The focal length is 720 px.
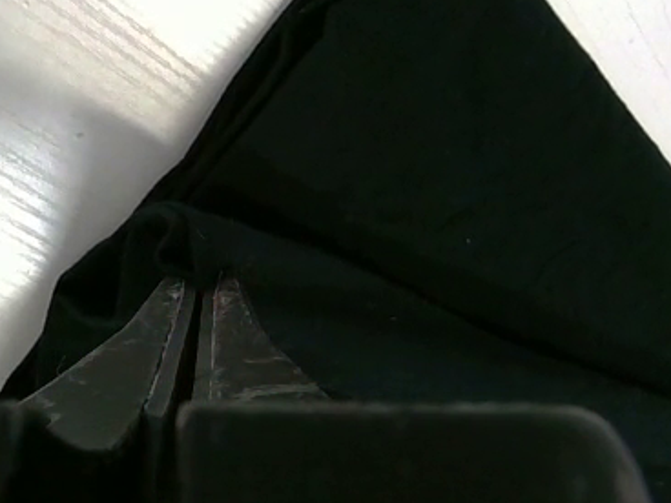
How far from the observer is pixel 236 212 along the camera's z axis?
0.672ft

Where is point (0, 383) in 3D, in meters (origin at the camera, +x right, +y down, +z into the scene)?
(-0.097, 0.039, 0.199)

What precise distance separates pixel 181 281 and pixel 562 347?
0.764ft

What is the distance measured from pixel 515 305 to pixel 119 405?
237mm

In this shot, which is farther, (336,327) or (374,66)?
(336,327)

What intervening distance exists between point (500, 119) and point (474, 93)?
0.054 ft

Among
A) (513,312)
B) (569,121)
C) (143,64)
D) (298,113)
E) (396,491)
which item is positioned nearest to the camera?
(396,491)

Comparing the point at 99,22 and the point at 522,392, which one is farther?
the point at 522,392

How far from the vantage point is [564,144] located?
26.2 cm

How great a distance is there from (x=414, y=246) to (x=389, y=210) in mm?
21

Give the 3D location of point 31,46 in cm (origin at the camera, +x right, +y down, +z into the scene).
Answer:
(-7.2, -4.9, 15.9)

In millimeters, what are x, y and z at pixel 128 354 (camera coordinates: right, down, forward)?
(-28, 14, 95)

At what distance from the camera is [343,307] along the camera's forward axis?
0.803ft

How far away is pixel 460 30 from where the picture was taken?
0.213 meters

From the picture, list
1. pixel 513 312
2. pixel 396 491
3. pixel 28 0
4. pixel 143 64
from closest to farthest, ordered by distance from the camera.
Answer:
1. pixel 396 491
2. pixel 28 0
3. pixel 143 64
4. pixel 513 312

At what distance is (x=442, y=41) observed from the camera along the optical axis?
0.696ft

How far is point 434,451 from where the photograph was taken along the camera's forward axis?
0.034 meters

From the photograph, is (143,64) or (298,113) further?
(298,113)

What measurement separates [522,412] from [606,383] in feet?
1.119

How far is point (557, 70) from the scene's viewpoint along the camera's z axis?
0.793 ft

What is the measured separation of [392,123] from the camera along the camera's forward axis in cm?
21.9

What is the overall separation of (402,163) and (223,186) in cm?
6.1

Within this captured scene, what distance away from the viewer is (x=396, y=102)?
0.216m
